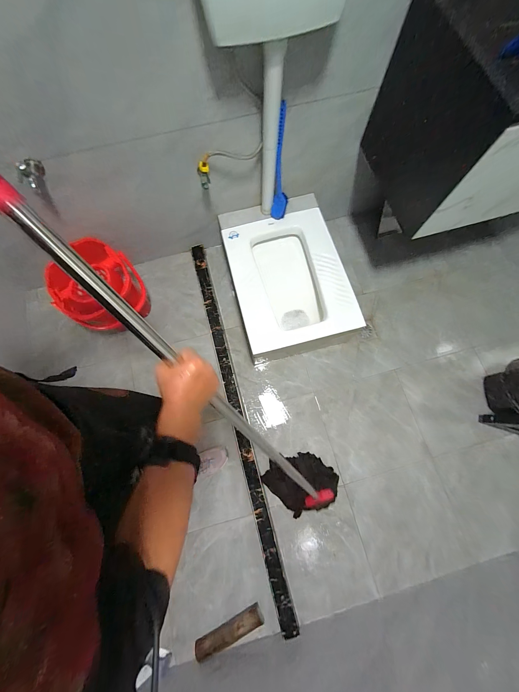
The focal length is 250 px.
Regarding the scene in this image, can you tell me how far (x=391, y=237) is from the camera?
1340mm

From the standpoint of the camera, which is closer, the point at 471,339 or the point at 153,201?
the point at 153,201

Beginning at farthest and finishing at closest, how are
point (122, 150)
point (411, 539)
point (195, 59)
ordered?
point (411, 539)
point (122, 150)
point (195, 59)

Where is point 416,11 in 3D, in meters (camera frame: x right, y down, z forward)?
(0.445, -0.951, 0.714)

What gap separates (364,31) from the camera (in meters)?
0.671

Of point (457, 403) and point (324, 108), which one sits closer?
point (324, 108)

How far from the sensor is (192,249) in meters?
1.308

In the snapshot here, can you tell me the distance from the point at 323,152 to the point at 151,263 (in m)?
0.934

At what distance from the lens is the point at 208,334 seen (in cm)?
120.8

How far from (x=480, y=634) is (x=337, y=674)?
51.4 cm

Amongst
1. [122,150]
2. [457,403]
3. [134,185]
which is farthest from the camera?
[457,403]

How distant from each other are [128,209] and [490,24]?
4.303ft

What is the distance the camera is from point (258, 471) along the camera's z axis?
3.525 feet

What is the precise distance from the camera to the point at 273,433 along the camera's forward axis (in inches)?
44.11

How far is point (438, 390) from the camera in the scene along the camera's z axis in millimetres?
1225

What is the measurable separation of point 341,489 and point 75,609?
114.0 centimetres

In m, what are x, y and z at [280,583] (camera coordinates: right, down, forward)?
(0.080, 0.897, 0.951)

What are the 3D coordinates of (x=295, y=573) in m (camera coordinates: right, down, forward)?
(0.144, 0.908, 1.002)

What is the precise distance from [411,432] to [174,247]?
1.396 metres

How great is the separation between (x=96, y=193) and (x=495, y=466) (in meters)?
1.959

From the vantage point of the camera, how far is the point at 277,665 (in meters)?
0.860

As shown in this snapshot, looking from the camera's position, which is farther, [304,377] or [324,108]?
[304,377]

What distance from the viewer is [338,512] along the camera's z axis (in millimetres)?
1051
